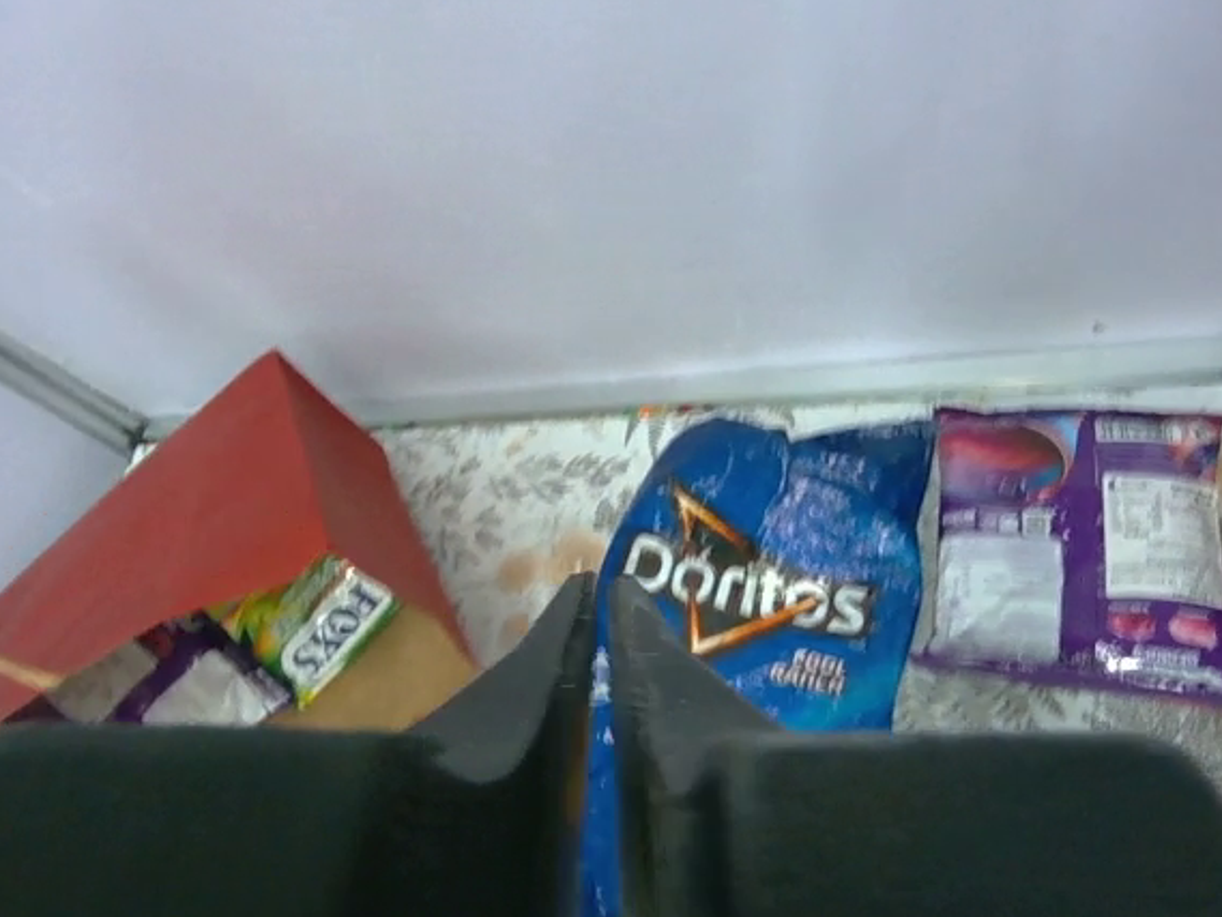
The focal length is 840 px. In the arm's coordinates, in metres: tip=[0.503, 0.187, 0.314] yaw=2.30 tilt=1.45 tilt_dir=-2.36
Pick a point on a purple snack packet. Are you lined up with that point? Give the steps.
Purple snack packet: at (1081, 576)
Going straight down, the gripper lands at: (856, 845)
Error right in the picture: about 0.117 m
Error up in the picture: about 0.107 m
Picture right, in the arm's axes = (cos(yaw), sin(yaw)) = (cos(2.30), sin(2.30)) = (-0.666, 0.746)
Picture up, in the arm's axes = (-sin(yaw), cos(yaw)) = (-0.746, -0.666)
Move = error right * picture right + error up * picture up = 0.117 * (-0.666, 0.746) + 0.107 * (-0.746, -0.666) = (-0.158, 0.016) m
New position = tip + move = (0.503, 0.187) + (-0.158, 0.016) = (0.345, 0.203) m
Distance to move = sqrt((-0.158)^2 + 0.016^2) = 0.159 m
Lined up (within 0.02 m)? 0.159 >= 0.02, so no
